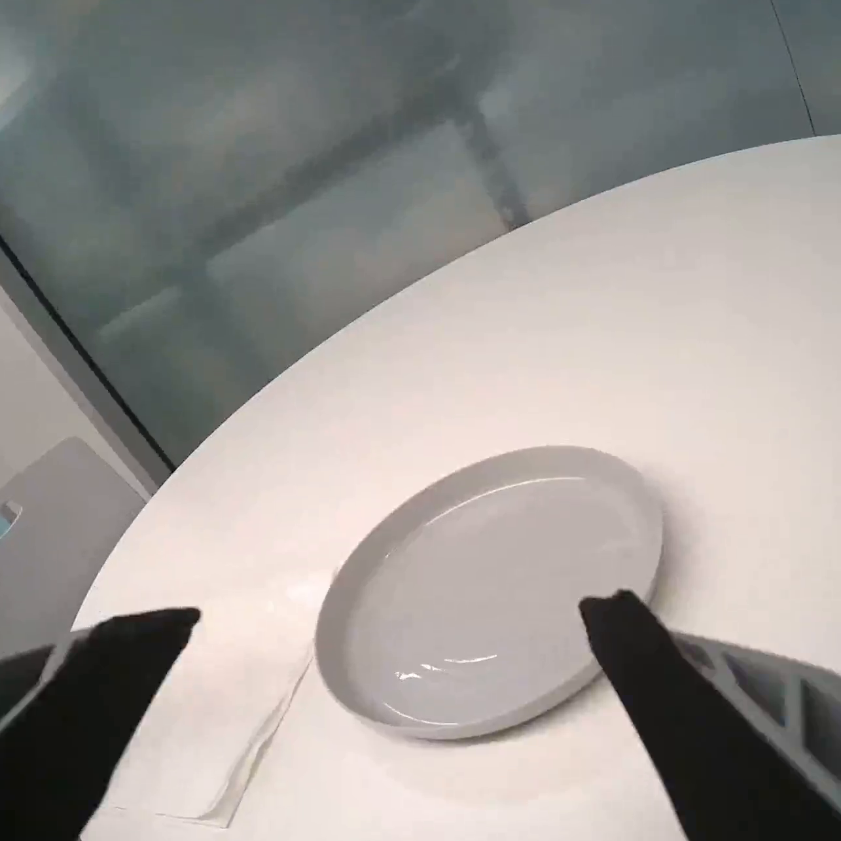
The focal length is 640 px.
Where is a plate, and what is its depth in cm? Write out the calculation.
Pixel: (489, 596)
Edges: (329, 689), (657, 503)
Size in the image = sqrt((657 - 329)**2 + (689 - 503)**2) = 377 px
Real size ~ 18.0 cm
Depth = focal length * real size / size in the image = 640 * 18.0 / 377 = 30.6 cm
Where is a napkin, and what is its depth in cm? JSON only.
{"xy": [215, 722], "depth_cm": 34.5}
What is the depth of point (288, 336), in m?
1.216
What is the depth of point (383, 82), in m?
0.926
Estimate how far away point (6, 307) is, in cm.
120.8
